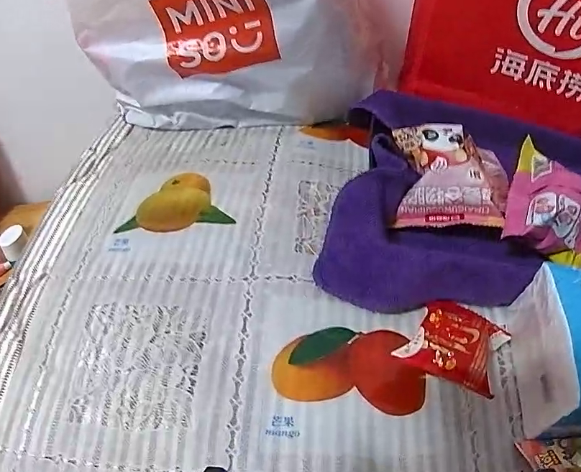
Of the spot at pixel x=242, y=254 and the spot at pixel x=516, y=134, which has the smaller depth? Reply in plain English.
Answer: The spot at pixel x=242, y=254, it seems.
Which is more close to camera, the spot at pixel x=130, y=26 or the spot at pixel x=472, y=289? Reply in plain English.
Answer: Looks like the spot at pixel x=472, y=289.
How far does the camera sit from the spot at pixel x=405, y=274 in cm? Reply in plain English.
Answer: Maybe 23.7 cm.
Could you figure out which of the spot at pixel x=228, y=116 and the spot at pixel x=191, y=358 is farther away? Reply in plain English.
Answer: The spot at pixel x=228, y=116 is further away.
